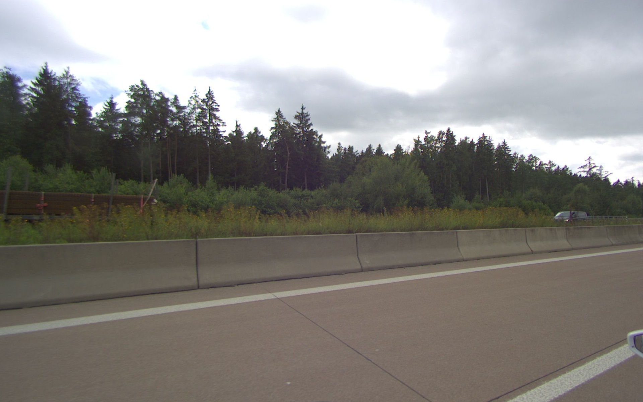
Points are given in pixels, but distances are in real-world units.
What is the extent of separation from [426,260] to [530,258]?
3.31m

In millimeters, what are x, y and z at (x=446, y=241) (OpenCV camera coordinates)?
(3423, 1023, 9193)

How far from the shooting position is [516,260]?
907 cm

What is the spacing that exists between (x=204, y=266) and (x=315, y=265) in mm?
2222

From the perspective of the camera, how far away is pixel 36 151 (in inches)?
2275

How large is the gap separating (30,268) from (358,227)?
19.7ft

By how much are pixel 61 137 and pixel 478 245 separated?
7217 centimetres

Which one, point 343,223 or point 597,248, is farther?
point 597,248

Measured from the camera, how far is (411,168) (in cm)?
5657

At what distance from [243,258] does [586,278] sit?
7.17 meters

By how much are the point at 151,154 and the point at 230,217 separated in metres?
72.6

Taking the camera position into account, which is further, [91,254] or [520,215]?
[520,215]

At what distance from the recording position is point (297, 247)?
22.5ft

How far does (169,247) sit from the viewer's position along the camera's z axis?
18.6 ft

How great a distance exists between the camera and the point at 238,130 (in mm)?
75237

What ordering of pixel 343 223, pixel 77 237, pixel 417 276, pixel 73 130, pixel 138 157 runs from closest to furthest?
1. pixel 77 237
2. pixel 417 276
3. pixel 343 223
4. pixel 73 130
5. pixel 138 157

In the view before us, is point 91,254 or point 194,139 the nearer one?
point 91,254

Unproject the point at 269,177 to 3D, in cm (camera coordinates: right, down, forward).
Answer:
(-1264, -582, 7665)

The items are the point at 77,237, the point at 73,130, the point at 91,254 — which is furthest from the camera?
the point at 73,130

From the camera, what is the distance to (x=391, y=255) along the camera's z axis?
8103mm

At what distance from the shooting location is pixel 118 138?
72.4 metres

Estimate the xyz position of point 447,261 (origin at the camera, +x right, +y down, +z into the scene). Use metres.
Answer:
(3.24, 1.46, 8.65)

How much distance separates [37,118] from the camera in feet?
190
